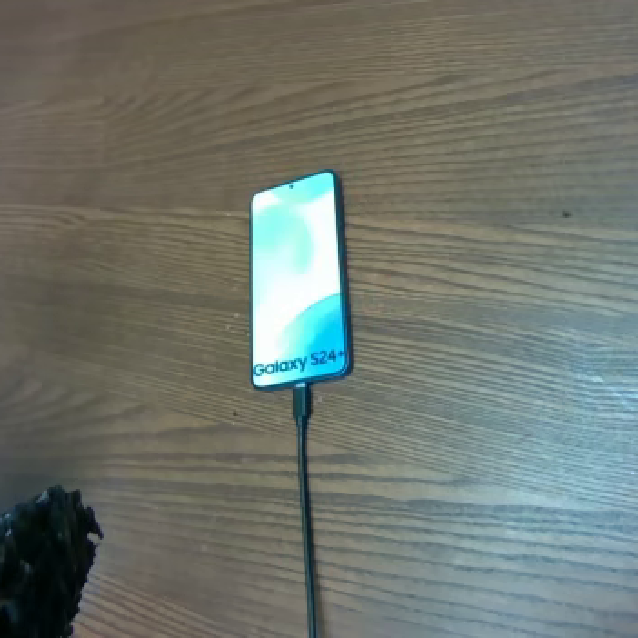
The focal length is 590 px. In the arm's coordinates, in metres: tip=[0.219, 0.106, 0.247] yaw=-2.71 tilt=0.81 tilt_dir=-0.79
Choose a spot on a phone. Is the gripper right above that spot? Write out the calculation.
Phone: pixel (300, 319)
Spot straight below the gripper: (544, 512)
Error right in the picture ≈ -0.157 m
Error up in the picture ≈ 0.126 m
Picture right, in the arm's axes = (cos(yaw), sin(yaw)) = (cos(-2.71), sin(-2.71)) = (-0.908, -0.418)
Picture up, in the arm's axes = (-sin(yaw), cos(yaw)) = (0.418, -0.908)
Move = error right · picture right + error up · picture up = -0.157 · (-0.908, -0.418) + 0.126 · (0.418, -0.908) = (0.195, -0.049) m
Goal = tip + move = (0.219, 0.106) + (0.195, -0.049) = (0.414, 0.057) m
Length of the move = √(0.195² + (-0.049)²) = 0.201 m
Lined up (within 0.02 m)? 0.201 ≥ 0.02, so no
